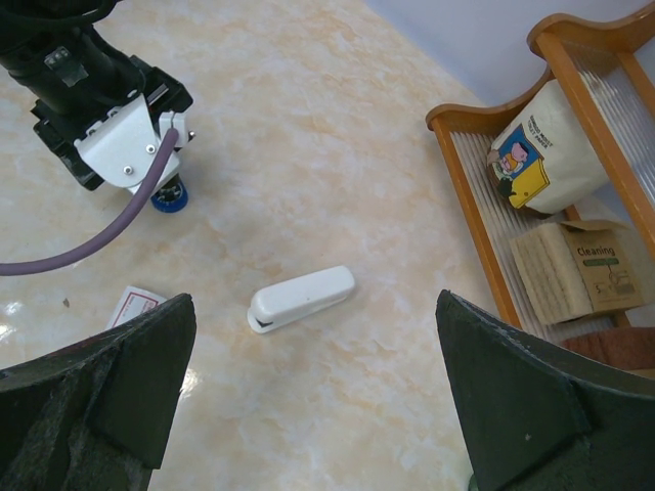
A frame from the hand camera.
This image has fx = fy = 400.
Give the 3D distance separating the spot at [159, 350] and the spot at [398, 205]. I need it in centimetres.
Roughly 41 cm in a straight line.

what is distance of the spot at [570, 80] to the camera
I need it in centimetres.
38 cm from the camera.

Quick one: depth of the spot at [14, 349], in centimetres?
Close to 34 cm.

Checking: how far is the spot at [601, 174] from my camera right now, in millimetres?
Around 404 mm.

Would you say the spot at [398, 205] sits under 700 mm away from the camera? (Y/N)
Y

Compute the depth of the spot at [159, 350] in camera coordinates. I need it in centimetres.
11 cm.

